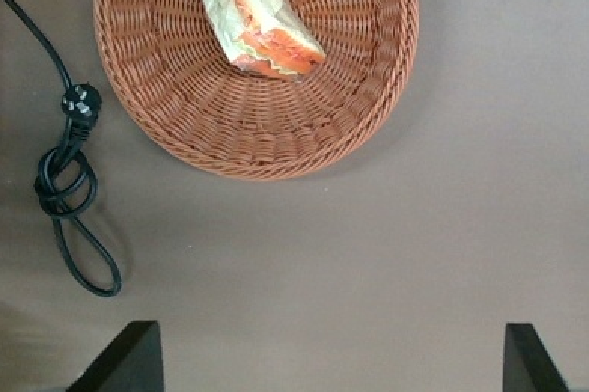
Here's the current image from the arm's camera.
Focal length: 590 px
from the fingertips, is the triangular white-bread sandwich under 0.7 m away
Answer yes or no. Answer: Yes.
